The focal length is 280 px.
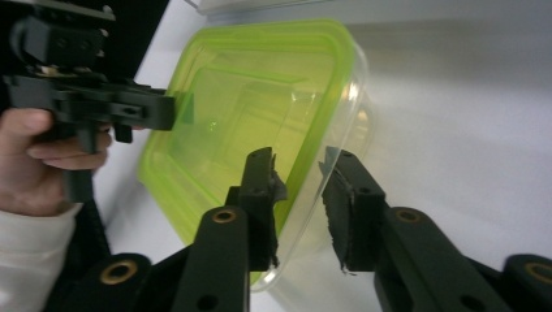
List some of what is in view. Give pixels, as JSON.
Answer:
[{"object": "container", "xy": [249, 109]}]

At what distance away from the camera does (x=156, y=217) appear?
272mm

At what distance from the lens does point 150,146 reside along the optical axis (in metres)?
0.208

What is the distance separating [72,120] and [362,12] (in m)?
0.202

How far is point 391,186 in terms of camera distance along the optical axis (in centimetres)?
12.3

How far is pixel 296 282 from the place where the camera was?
0.144 metres

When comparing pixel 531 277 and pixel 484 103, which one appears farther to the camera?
pixel 484 103

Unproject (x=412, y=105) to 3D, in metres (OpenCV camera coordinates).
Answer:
(0.062, -0.023, 0.126)

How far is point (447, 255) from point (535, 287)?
0.014m

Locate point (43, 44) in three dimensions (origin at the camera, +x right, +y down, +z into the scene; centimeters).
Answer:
(-16.7, -8.1, 20.2)

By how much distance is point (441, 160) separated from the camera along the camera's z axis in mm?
112

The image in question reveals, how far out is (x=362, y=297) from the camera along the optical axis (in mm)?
119

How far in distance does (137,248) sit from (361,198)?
0.278 metres

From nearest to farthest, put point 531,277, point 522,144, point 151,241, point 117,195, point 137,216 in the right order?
point 531,277 → point 522,144 → point 151,241 → point 137,216 → point 117,195

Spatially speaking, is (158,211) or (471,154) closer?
(471,154)

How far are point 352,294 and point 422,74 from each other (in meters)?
0.103

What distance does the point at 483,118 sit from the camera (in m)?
0.105

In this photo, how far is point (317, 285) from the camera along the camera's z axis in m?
0.136
